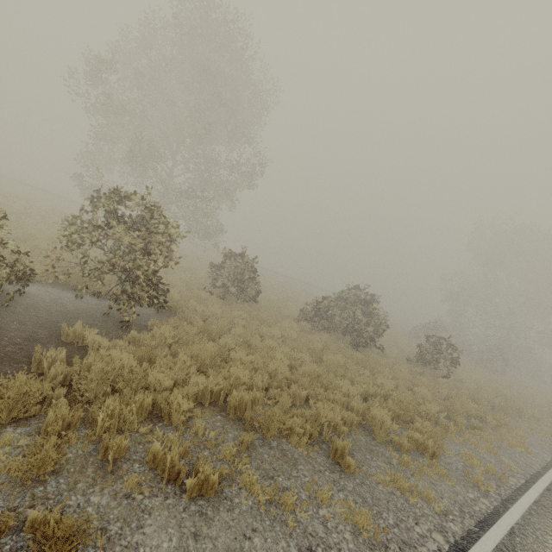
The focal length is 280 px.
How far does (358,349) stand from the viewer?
1480cm

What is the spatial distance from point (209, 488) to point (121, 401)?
206 cm

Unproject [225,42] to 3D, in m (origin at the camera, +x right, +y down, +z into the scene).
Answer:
(-3.40, -15.70, 18.58)

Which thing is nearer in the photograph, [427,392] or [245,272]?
[427,392]

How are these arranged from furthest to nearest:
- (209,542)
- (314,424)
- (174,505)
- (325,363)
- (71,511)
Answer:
(325,363), (314,424), (174,505), (209,542), (71,511)

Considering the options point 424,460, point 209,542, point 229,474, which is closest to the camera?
point 209,542

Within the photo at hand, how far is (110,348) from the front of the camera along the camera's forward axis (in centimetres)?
580

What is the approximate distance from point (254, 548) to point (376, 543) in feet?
6.00

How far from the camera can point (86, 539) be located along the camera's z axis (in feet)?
7.77

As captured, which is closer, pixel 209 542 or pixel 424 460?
pixel 209 542

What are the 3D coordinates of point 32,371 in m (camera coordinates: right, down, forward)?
(-4.16, 1.63, 4.71)

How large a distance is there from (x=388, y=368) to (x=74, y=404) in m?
11.2

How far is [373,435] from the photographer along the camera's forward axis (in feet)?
21.4

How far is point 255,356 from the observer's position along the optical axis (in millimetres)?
8539

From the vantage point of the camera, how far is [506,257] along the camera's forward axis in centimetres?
3400

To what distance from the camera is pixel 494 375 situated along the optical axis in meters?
25.3

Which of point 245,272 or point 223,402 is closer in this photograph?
point 223,402

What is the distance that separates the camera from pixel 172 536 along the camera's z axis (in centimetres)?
290

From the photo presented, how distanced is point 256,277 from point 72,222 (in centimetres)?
805

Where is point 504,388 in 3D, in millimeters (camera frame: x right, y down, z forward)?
(16918, 8316, 20391)

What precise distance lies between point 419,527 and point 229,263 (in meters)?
12.3

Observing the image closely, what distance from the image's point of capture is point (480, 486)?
6156 millimetres
